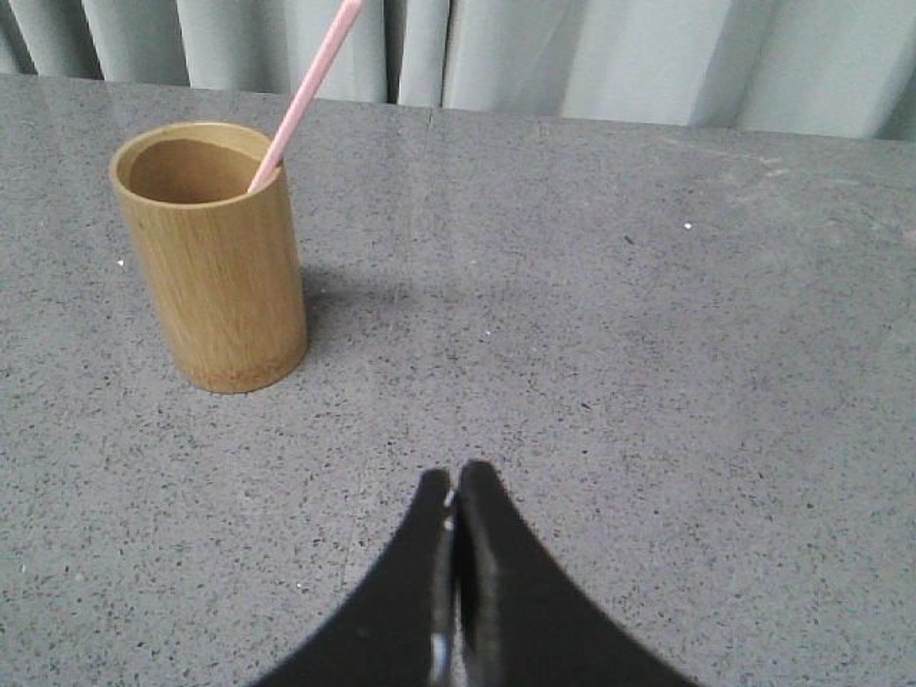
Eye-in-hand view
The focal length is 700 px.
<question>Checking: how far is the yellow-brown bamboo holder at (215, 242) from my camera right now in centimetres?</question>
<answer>32.9 centimetres</answer>
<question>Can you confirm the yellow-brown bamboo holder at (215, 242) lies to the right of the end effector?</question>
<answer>no</answer>
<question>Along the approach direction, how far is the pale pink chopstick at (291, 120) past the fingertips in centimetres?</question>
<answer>24.3 centimetres</answer>
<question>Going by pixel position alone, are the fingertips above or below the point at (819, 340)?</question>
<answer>below</answer>
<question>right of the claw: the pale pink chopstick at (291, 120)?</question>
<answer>no</answer>
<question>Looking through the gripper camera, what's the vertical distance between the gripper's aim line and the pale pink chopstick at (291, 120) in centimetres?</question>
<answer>4.5 centimetres up</answer>
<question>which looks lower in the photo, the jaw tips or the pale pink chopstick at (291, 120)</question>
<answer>the jaw tips</answer>
